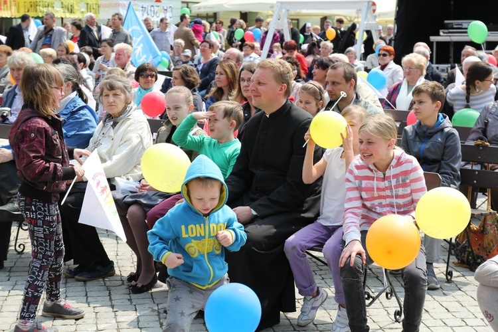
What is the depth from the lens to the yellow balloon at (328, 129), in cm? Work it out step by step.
Opposite edges: (308, 129), (346, 129)
Actual span across the line of sight ≈ 24.1 cm
Span in pixels = 346 − 308 = 38 px
Focal length ≈ 660 px
Distance from the camera = focal length × actual span / span in pixels = 660 × 24.1 / 38 = 418.6 cm
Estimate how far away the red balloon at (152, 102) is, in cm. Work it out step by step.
Opposite edges: (153, 90), (153, 118)
Actual span across the line of sight ≈ 30.7 cm
Span in pixels = 118 − 90 = 28 px
Distance from the camera = focal length × actual span / span in pixels = 660 × 30.7 / 28 = 723.6 cm
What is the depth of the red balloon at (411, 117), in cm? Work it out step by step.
Opposite edges: (411, 110), (411, 124)
Actual span across the line of sight ≈ 15.6 cm
Span in pixels = 124 − 110 = 14 px
Distance from the camera = focal length × actual span / span in pixels = 660 × 15.6 / 14 = 735.4 cm
